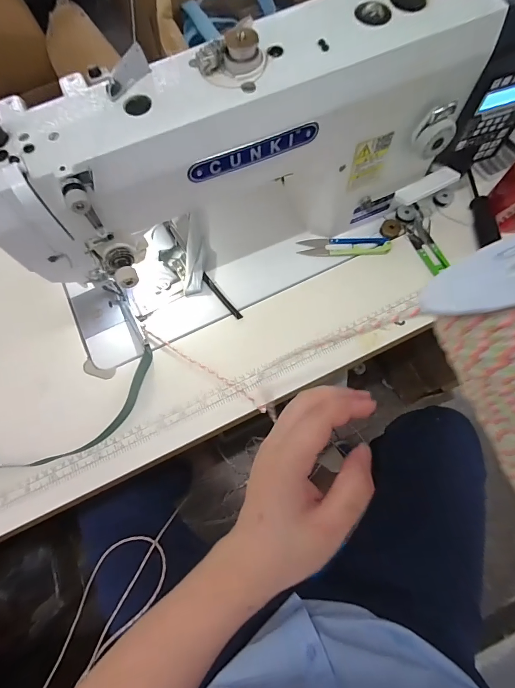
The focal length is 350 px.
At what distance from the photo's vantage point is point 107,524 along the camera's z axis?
0.62m

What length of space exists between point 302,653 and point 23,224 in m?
0.43

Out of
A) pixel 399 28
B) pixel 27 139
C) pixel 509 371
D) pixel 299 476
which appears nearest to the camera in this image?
pixel 509 371

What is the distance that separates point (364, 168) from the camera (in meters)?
0.38

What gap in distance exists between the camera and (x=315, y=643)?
0.31 metres

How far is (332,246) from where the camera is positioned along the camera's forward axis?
46.7 centimetres

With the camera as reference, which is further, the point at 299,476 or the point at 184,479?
the point at 184,479

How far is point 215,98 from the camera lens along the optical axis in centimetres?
26.3

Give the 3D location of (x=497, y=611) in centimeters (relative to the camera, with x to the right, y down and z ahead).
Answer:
(61.3, 68.3, 87.6)

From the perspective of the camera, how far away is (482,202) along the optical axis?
0.47 m

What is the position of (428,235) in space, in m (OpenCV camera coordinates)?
(0.227, -0.143, 0.469)

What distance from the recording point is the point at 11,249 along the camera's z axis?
280 millimetres

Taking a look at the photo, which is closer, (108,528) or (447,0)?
(447,0)

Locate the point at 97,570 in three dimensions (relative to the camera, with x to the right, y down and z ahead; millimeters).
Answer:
(-244, 345, 520)

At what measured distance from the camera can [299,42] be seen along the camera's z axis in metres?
0.28

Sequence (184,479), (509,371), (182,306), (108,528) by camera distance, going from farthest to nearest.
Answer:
(184,479) > (108,528) > (182,306) > (509,371)

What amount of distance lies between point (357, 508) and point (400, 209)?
1.349ft

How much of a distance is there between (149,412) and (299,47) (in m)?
0.37

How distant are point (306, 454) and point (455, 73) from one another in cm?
35.9

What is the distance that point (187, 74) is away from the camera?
0.27m

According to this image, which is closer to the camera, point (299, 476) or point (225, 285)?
point (299, 476)

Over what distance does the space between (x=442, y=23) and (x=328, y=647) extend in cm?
53.7
